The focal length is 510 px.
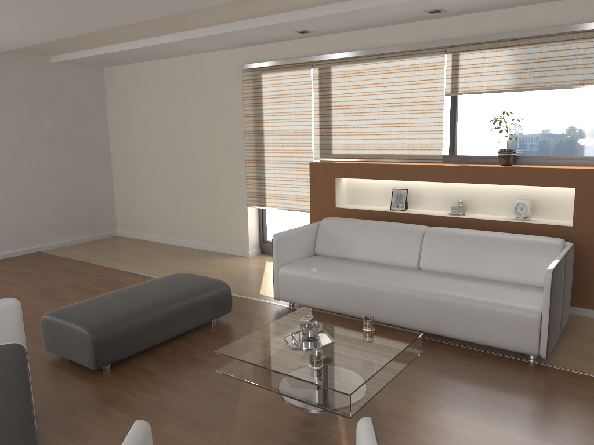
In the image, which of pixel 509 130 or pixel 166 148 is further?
pixel 166 148

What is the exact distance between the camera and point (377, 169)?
201 inches

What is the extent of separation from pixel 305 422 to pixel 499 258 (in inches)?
82.0

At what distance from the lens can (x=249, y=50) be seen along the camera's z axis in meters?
5.92

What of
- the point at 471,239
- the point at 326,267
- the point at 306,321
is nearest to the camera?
the point at 306,321

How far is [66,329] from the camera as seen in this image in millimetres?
3409

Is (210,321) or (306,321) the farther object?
(210,321)

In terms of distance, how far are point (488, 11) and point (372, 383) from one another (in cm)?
333

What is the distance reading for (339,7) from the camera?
430 cm

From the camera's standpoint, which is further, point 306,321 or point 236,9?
point 236,9

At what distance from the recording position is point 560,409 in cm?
284

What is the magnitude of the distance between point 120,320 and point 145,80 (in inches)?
179

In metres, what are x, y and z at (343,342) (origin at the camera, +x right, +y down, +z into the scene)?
(0.27, 0.71, 3.05)

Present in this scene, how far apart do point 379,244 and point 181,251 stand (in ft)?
10.6

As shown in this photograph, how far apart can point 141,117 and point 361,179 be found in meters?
3.49

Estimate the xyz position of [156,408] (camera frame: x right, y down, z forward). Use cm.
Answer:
(-80, 106, 294)

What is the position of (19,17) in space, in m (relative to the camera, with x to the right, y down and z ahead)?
(-2.29, -1.69, 4.24)

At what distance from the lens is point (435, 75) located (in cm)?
470

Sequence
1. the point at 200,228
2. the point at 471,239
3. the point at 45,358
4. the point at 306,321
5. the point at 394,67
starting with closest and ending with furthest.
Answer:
the point at 306,321 → the point at 45,358 → the point at 471,239 → the point at 394,67 → the point at 200,228

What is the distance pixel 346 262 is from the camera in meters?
4.59

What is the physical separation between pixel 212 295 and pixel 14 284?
8.93ft

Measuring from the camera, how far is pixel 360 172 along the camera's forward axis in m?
5.22

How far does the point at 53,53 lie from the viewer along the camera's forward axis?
661cm
